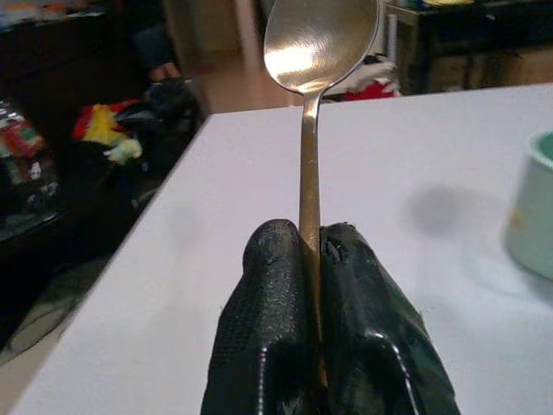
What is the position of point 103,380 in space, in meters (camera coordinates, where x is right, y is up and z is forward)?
(-0.118, -0.116, 0.236)

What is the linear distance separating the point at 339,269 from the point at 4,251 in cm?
113.9

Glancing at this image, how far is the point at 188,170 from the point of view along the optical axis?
1.579 feet

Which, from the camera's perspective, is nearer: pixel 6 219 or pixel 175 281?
pixel 175 281

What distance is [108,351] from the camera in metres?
0.255

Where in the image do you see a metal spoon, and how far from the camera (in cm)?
(309,156), 11.6 cm

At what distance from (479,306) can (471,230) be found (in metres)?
0.086

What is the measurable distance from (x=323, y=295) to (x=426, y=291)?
0.712 ft

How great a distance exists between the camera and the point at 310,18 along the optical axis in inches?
5.40

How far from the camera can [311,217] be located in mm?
98

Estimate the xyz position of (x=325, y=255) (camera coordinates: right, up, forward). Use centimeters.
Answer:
(1.1, -1.1, 8.3)

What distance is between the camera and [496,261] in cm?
27.7

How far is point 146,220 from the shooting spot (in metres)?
0.394

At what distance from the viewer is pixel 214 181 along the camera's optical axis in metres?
0.448

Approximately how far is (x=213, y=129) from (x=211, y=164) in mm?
138

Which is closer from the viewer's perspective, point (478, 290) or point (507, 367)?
point (507, 367)

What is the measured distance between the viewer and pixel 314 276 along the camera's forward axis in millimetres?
85

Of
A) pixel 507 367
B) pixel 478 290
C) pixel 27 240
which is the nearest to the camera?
pixel 507 367
